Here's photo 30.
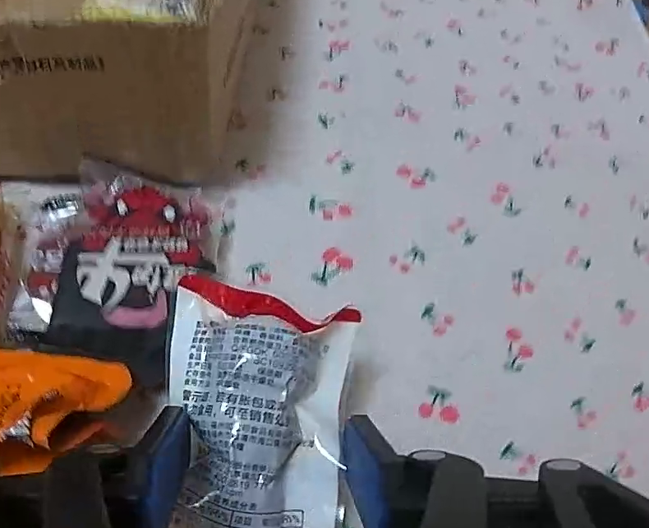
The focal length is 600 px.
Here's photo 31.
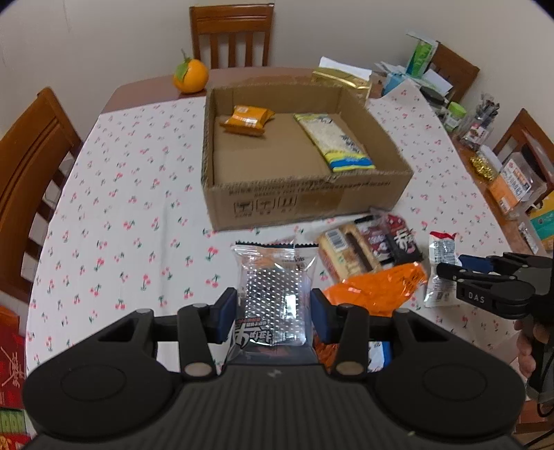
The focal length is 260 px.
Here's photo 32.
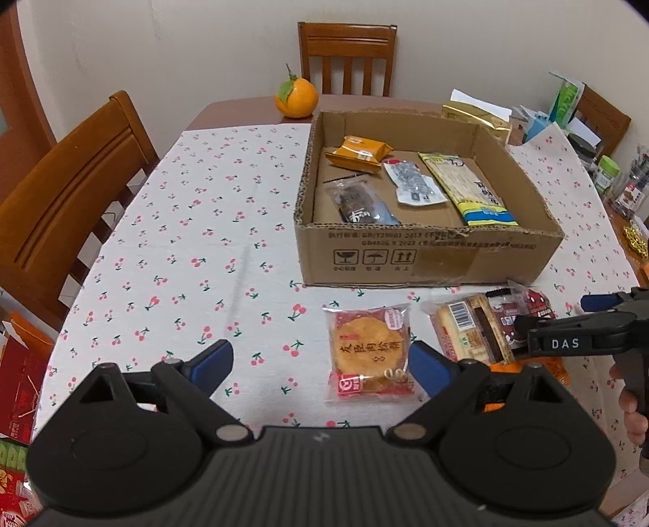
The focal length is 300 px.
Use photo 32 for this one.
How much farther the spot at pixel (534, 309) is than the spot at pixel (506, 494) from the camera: 7.7 inches.
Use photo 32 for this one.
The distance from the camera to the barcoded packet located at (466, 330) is 8.9 inches.
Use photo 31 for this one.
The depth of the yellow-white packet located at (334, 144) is 14.4 inches.
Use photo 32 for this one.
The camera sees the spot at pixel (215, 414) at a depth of 2.6 inches.
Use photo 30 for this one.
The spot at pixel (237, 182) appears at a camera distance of 9.8 inches.
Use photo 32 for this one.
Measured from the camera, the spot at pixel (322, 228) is 8.6 inches away.
